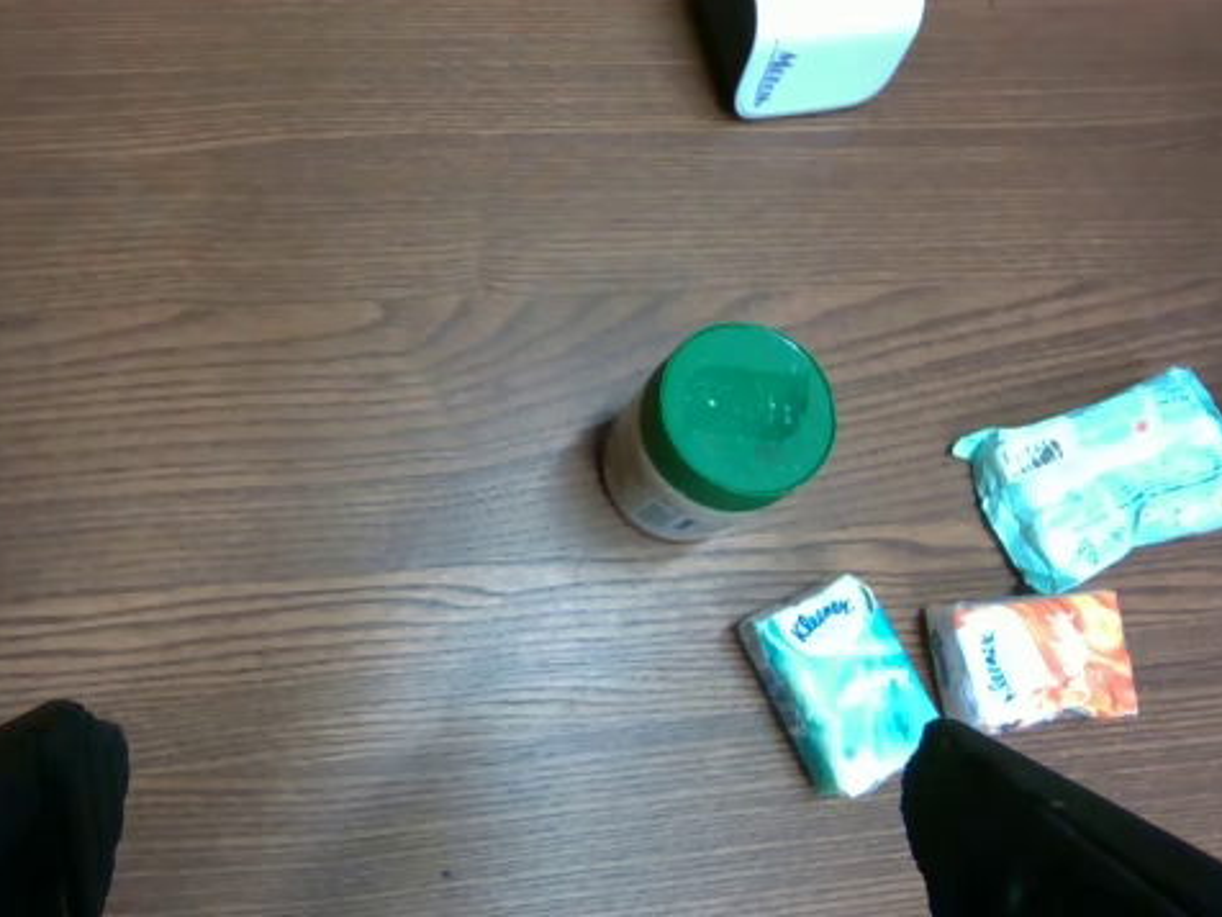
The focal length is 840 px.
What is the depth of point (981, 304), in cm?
41.9
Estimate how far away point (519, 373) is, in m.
0.376
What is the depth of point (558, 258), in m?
0.395
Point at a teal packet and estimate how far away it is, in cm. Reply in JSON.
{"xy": [1128, 476], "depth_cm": 37.1}
